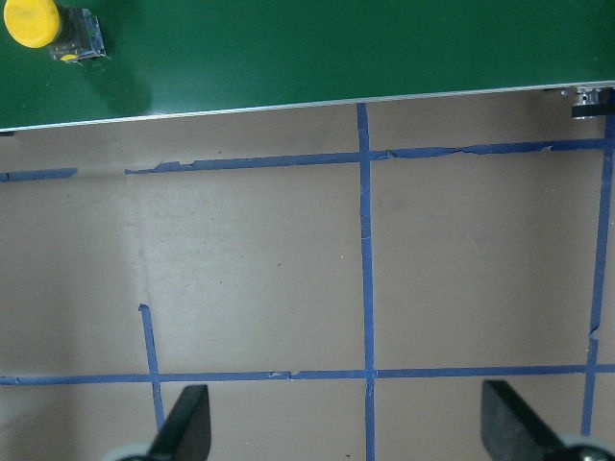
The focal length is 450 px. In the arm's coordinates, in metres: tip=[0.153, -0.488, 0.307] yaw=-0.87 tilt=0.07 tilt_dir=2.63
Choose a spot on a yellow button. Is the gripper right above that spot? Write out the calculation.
Yellow button: at (31, 19)
Spot straight below the gripper: (340, 245)
Offset right in the image: about -0.224 m
Offset up in the image: about 0.193 m
Image right, in the arm's axes = (cos(yaw), sin(yaw)) = (cos(-0.87), sin(-0.87)) = (0.645, -0.764)
Image up, in the arm's axes = (-sin(yaw), cos(yaw)) = (0.764, 0.645)
Move = offset right * image right + offset up * image up = -0.224 * (0.645, -0.764) + 0.193 * (0.764, 0.645) = (0.003, 0.296) m
New position = tip + move = (0.153, -0.488) + (0.003, 0.296) = (0.156, -0.192) m
Distance to move = sqrt(0.003^2 + 0.296^2) = 0.296 m
Lined up (within 0.02 m)? 0.296 >= 0.02, so no
